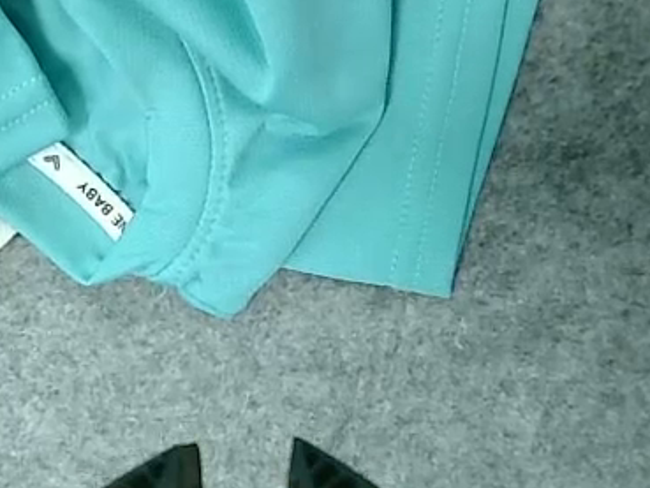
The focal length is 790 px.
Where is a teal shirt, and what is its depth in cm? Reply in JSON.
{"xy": [282, 80], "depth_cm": 19.9}
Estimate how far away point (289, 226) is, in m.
0.23
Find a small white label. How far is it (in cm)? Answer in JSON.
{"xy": [57, 162], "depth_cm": 23.1}
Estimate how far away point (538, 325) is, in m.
0.23
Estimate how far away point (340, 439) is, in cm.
24.4
